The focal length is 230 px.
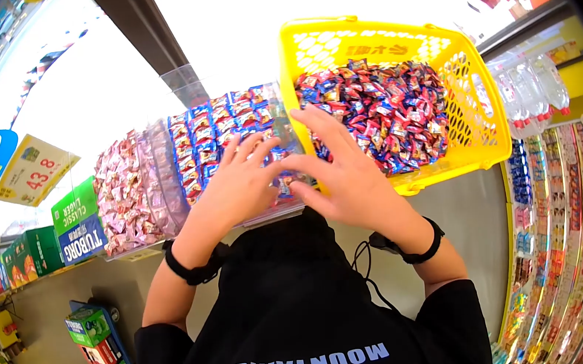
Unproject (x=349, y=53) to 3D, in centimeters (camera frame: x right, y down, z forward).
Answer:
(11.9, -26.6, 39.8)

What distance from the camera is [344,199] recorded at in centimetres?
22.7

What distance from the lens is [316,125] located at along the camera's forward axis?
0.752ft

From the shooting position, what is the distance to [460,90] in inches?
16.46

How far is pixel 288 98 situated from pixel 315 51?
17.9 cm

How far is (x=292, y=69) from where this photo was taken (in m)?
0.414

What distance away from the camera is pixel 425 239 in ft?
0.866

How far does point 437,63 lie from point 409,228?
483 millimetres

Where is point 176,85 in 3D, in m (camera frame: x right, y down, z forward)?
(-0.274, -0.240, 0.459)

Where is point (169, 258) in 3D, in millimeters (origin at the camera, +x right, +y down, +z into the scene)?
(-169, 104, 268)

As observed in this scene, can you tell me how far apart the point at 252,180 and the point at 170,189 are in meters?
0.239

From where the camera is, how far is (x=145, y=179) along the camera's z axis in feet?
1.358

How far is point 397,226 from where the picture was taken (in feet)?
0.799

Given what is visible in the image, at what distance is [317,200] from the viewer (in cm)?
25.6

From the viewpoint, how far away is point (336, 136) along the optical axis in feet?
0.746
